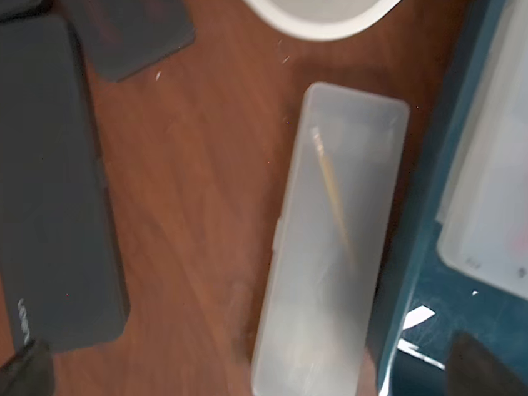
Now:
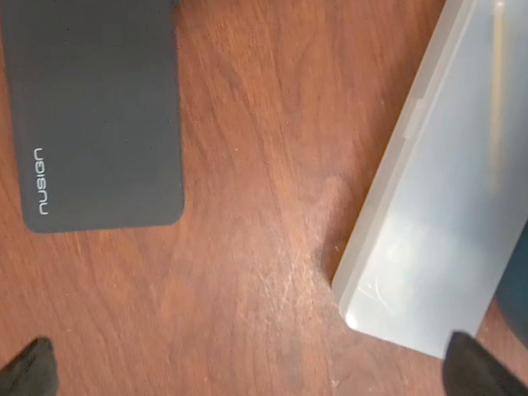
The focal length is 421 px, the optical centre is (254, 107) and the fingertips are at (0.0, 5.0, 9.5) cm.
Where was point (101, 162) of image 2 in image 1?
[62, 304]
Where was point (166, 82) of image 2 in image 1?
[103, 242]
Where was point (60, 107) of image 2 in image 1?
[32, 271]
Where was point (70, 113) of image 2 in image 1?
[39, 273]
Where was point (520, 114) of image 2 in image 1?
[354, 215]
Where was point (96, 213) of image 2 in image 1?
[64, 340]
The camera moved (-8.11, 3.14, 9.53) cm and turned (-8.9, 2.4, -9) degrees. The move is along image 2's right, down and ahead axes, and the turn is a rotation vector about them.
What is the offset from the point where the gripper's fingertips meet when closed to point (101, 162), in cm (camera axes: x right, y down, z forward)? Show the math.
Match in image 1: (62, 304)
Lens distortion: small
Corrected for the turn = (62, 304) rotated by (8.9, -2.4, 9) degrees = (28, 201)
Shift in x = 28 − 101 = -73 px
Pixels from centre = 28 − 254 = -226 px
Depth = (focal length × move right − pixels from centre × move ahead) / shift = (421 × (-8.11) − (-226) × 9.53) / (-73) = (-3414.31 − (-2153.78)) / (-73) = -1260.53 / (-73) = 17.3 cm
Right of the camera ≈ -6.3 cm
Down from the camera ≈ 2.1 cm
Offset = (right, down, depth) − fingertips = (-6.3, 2.1, 17.3) − (0.0, 5.0, 9.5) = (-6.3, -2.9, 7.8) cm
Between the fingers? no
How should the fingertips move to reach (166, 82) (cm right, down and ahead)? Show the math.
Match in image 1: (103, 242)
Lens distortion: small
Corrected for the turn = (103, 242) rotated by (8.9, -2.4, 9) degrees = (74, 149)
Shift in x = 74 − 166 = -92 px
Pixels from centre = 74 − 254 = -180 px
Depth = (focal length × move right − pixels from centre × move ahead) / shift = (421 × (-8.11) − (-180) × 9.53) / (-92) = (-3414.31 − (-1715.4)) / (-92) = -1698.91 / (-92) = 18.5 cm
Right of the camera = (x − centre x) × depth / focal length = (166 − 254) × 18.5 / 421 = -3.9 cm
Down from the camera = (y − centre y) × depth / focal length = (82 − 107) × 18.5 / 421 = -1.1 cm
Offset = (right, down, depth) − fingertips = (-3.9, -1.1, 18.5) − (0.0, 5.0, 9.5) = (-3.9, -6.1, 9.0) cm
Between the fingers? no
